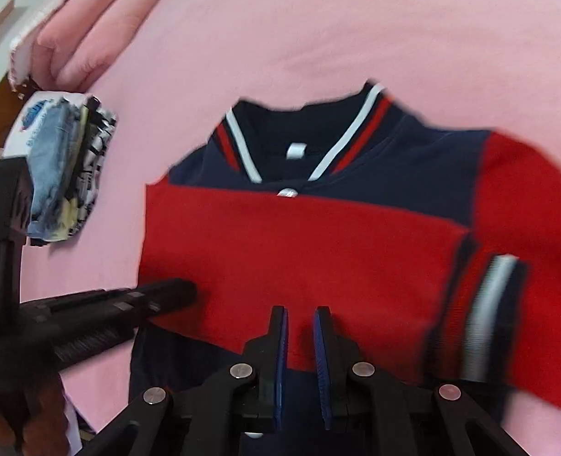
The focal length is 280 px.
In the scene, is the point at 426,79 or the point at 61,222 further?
the point at 61,222

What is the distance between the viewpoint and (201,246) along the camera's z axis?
8.17 inches

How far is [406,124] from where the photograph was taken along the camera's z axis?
0.161 metres

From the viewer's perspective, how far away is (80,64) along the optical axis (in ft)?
3.035

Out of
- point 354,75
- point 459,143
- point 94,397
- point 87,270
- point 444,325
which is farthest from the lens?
point 87,270

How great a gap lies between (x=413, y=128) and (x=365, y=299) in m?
0.111

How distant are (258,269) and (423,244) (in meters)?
0.100

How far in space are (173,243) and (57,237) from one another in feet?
1.560

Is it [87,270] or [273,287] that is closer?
[273,287]

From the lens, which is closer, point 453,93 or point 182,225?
point 453,93

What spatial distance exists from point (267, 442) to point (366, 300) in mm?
112

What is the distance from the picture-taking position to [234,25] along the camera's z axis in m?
0.357

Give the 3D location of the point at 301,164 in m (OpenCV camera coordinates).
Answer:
(0.015, -0.045, 0.198)

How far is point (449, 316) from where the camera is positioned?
0.109m

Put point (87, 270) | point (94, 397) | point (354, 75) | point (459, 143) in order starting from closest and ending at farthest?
1. point (459, 143)
2. point (354, 75)
3. point (94, 397)
4. point (87, 270)

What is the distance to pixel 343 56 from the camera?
0.713ft

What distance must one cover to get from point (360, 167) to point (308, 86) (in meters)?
0.109

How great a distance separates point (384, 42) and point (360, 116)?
0.094m

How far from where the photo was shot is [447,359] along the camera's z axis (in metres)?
0.103

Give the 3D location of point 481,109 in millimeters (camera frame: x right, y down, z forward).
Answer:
(133, -82, 142)

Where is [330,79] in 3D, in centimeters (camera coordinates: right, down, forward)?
(4.2, -12.9, 21.7)

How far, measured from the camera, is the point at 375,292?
0.137m

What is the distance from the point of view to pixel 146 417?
0.054 meters
